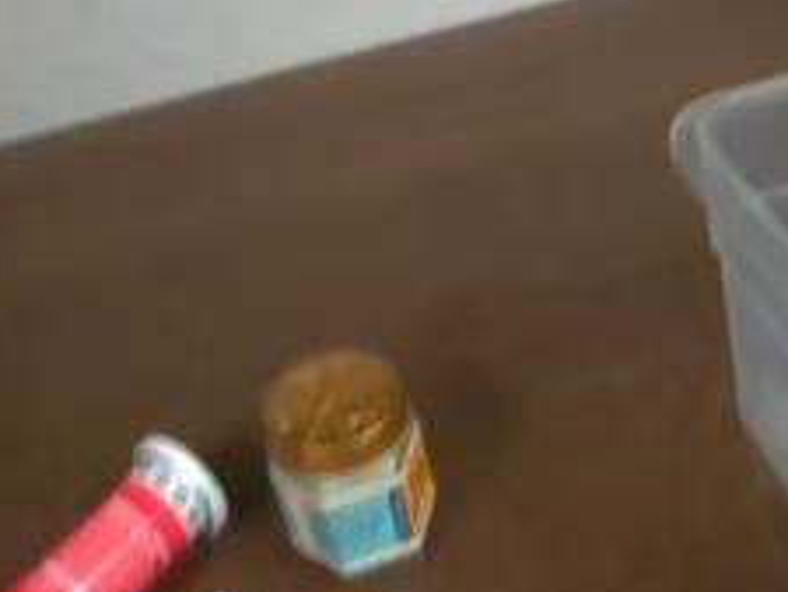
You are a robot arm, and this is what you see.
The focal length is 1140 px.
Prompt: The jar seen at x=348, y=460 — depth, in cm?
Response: approx. 30 cm

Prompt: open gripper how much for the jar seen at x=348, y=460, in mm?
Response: approx. 42 mm

